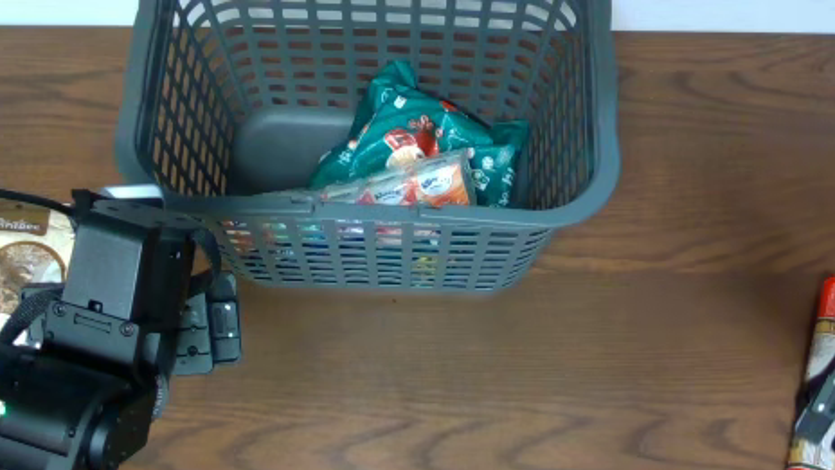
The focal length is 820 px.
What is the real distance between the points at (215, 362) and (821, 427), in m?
0.432
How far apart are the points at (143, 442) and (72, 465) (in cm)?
6.2
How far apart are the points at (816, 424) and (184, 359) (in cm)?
44.3
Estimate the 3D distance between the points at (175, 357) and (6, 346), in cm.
16.8
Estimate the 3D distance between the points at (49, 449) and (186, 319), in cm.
19.3
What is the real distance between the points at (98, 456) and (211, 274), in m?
0.215
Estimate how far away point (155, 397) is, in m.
0.437
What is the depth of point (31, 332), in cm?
56.2
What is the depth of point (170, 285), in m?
0.450
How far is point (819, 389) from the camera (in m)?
0.569
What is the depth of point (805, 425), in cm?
57.7
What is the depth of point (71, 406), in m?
0.382
